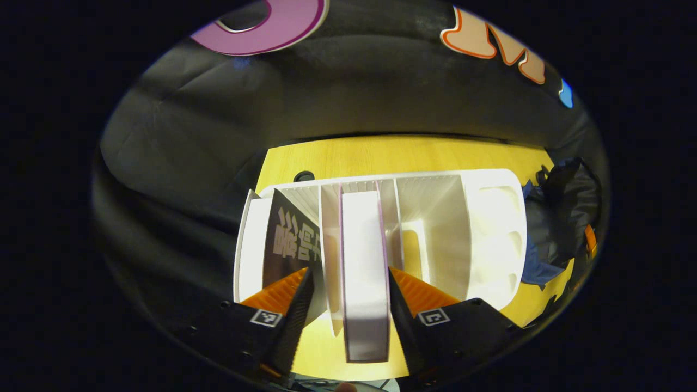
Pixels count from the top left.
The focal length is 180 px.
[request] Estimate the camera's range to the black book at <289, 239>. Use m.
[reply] 0.151m
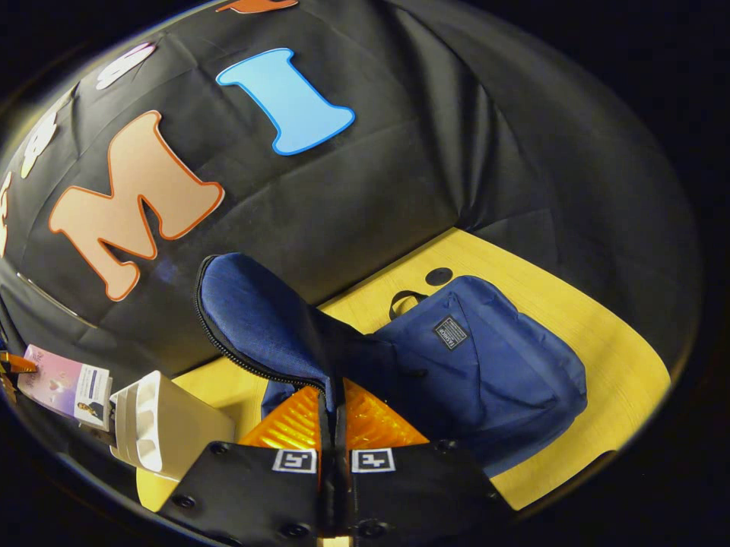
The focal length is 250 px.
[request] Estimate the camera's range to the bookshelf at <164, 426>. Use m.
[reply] 0.188m
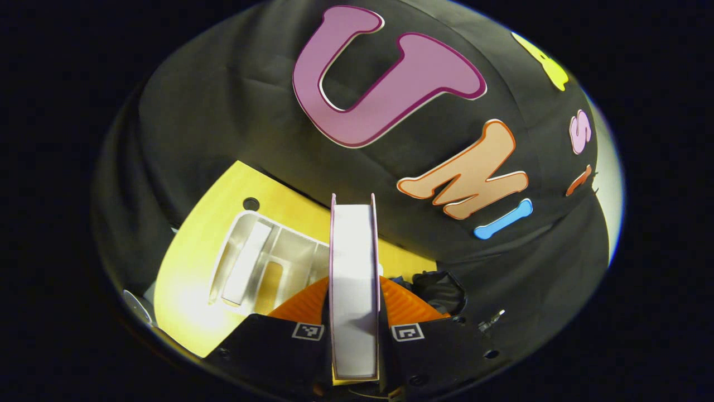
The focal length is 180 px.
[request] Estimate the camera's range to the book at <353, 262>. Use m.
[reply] 0.108m
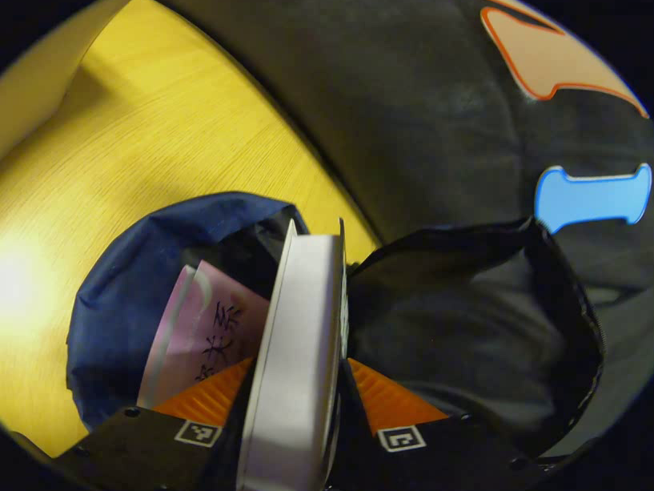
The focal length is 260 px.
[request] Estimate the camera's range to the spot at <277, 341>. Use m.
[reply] 0.104m
